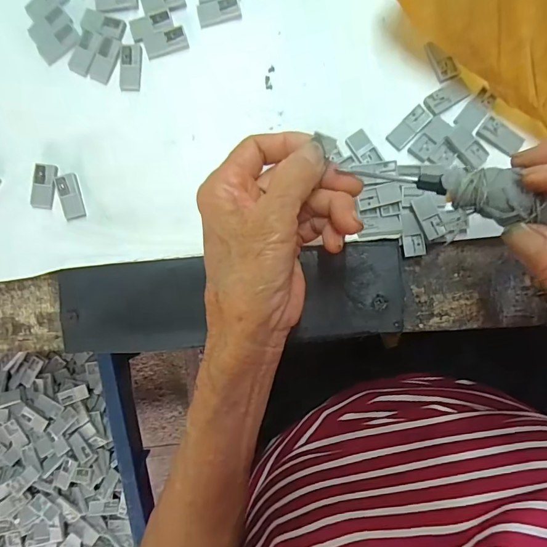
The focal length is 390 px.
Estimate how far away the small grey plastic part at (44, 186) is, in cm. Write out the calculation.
Edge pixels: (46, 164), (40, 208)
True size ≈ 2.9 cm
Size in the image = √((46 - 40)² + (208 - 164)²) = 44 px
Depth = focal length · true size / size in the image = 390 · 2.9 / 44 = 25.7 cm
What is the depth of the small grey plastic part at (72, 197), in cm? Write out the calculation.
Edge pixels: (64, 174), (76, 219)
True size ≈ 3.0 cm
Size in the image = √((76 - 64)² + (219 - 174)²) = 47 px
Depth = focal length · true size / size in the image = 390 · 3.0 / 47 = 24.9 cm
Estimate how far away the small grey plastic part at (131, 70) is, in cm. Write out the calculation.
Edge pixels: (131, 44), (130, 91)
True size ≈ 3.0 cm
Size in the image = √((131 - 130)² + (91 - 44)²) = 47 px
Depth = focal length · true size / size in the image = 390 · 3.0 / 47 = 24.9 cm
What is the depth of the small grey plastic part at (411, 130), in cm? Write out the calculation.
Edge pixels: (426, 110), (392, 146)
True size ≈ 3.2 cm
Size in the image = √((426 - 392)² + (146 - 110)²) = 50 px
Depth = focal length · true size / size in the image = 390 · 3.2 / 50 = 25.0 cm
